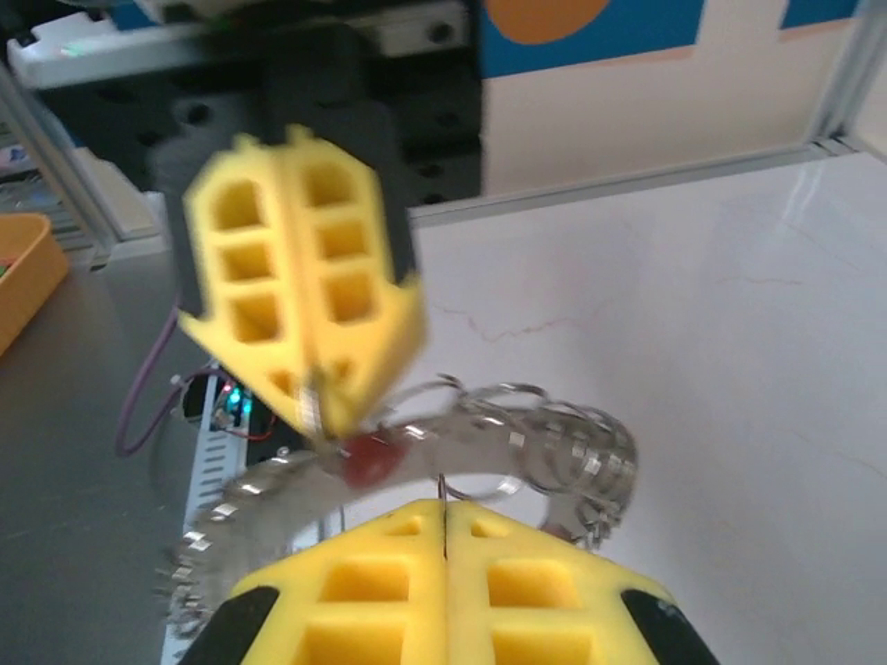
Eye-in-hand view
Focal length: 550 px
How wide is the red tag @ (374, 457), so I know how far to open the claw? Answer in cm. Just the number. 1.2
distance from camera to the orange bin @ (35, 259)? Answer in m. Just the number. 0.613
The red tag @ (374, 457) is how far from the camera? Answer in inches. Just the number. 4.6
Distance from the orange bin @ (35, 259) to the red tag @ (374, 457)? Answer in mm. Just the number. 677
